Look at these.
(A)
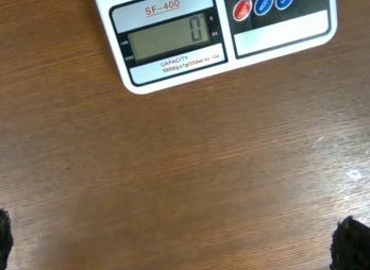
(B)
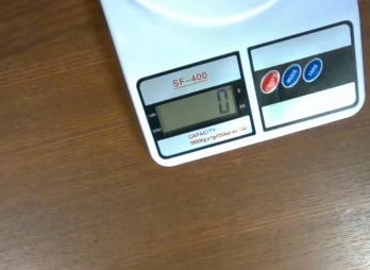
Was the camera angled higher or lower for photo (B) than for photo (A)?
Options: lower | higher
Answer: higher
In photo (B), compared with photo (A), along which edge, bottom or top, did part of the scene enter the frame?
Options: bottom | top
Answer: top
